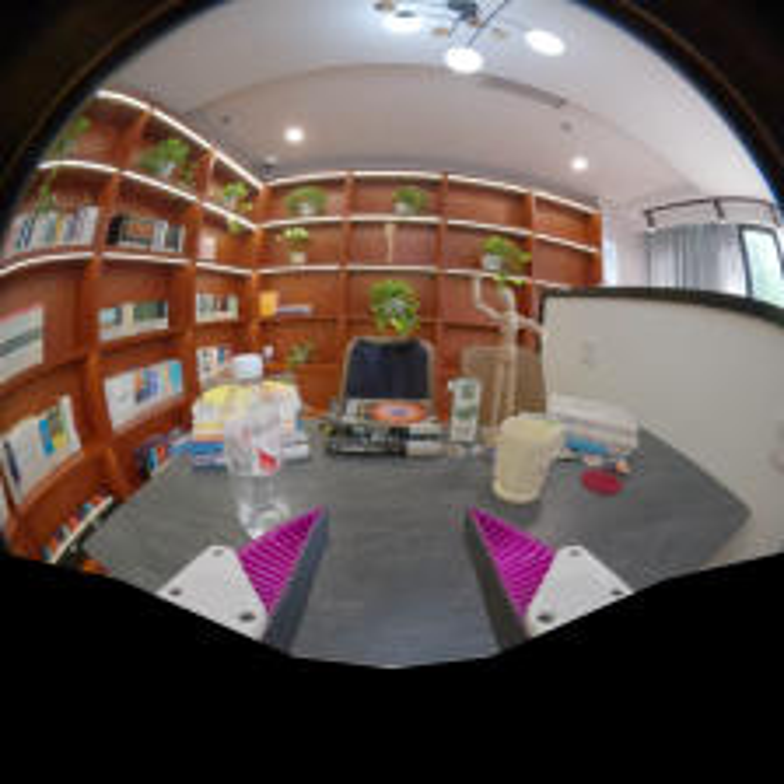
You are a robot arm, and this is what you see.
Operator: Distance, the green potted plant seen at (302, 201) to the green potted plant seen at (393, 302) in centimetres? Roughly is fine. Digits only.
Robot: 122
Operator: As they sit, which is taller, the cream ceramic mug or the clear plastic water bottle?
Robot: clear plastic water bottle
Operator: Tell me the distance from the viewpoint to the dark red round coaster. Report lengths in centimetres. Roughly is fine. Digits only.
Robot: 45
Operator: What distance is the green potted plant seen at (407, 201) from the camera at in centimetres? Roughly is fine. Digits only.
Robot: 218
